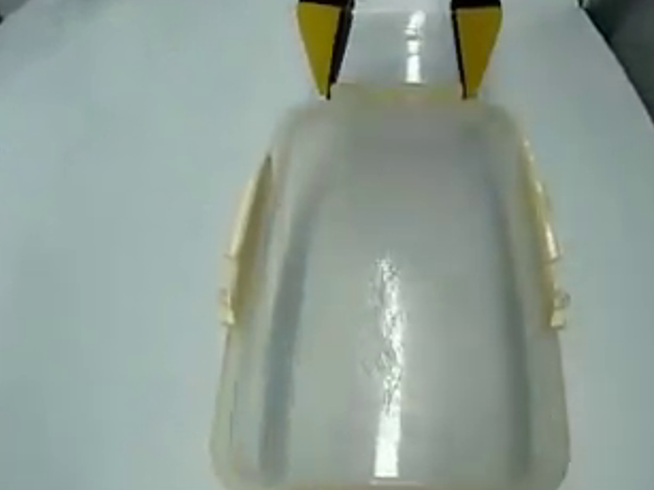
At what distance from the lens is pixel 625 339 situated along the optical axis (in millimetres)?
166

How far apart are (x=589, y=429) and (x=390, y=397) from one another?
84 mm

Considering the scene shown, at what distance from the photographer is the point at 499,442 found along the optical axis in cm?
14.5

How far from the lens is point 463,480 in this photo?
138mm

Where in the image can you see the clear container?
[388,320]

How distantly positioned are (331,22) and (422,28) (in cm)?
19.4

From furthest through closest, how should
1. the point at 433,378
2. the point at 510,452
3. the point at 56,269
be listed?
the point at 56,269, the point at 433,378, the point at 510,452

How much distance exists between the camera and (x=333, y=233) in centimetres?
20.8

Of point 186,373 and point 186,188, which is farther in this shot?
point 186,188

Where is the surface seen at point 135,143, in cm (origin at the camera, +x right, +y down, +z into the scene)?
(-14.6, -7.9, 31.4)

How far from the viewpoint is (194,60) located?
376 mm

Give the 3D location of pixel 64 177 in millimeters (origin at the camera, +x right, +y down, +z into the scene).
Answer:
(-210, -60, 313)

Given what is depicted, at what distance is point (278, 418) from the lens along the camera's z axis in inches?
6.46

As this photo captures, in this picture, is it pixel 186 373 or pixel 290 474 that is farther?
pixel 186 373

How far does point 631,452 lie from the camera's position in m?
0.14

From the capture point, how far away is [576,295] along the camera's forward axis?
18.2cm

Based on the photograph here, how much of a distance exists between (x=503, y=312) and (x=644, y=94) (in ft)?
0.94

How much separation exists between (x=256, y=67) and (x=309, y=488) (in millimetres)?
309
